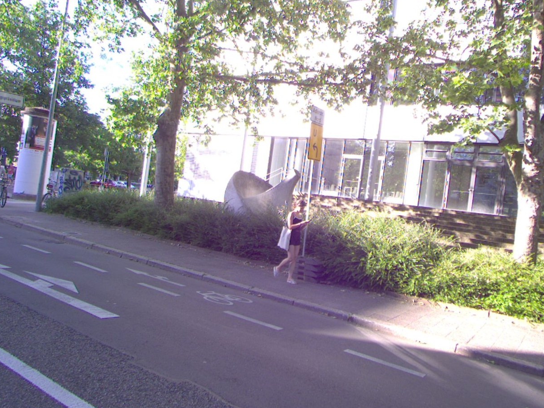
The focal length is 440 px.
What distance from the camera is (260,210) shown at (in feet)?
37.3

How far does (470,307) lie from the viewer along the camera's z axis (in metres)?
7.65

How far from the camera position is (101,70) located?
44.3 feet

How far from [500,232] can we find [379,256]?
7.96 metres

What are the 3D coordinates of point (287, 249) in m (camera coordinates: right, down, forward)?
(0.33, 0.87, 8.78)

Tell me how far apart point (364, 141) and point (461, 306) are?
1655 centimetres

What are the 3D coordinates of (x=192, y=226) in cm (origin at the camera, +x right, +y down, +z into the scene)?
(-208, 58, 1191)

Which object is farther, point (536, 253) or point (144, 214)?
point (144, 214)

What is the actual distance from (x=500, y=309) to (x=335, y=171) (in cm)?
2663

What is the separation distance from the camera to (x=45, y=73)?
4219 centimetres

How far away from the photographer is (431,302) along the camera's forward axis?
7.97 metres

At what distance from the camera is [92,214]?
15.0 m

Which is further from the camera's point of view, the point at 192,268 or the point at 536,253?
the point at 192,268

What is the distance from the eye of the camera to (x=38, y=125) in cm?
2152

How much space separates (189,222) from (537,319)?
27.3ft

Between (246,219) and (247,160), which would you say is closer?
(246,219)

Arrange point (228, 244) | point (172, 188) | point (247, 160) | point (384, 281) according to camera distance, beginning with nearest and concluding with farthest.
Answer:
point (384, 281)
point (228, 244)
point (172, 188)
point (247, 160)

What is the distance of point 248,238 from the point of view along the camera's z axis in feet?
35.0

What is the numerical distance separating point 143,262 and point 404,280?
5.51 m

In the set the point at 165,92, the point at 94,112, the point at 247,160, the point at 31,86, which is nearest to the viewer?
the point at 165,92

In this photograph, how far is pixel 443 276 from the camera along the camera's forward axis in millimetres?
8006

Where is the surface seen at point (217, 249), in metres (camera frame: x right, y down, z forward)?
(-1.37, 1.12, 11.49)

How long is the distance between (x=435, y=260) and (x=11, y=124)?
46.1 m
